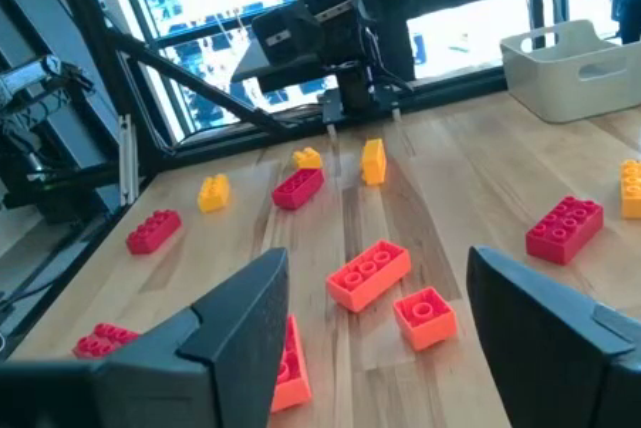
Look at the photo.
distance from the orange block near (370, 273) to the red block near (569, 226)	16 centimeters
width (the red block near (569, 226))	4 centimeters
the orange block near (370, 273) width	3 centimeters
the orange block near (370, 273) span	7 centimeters
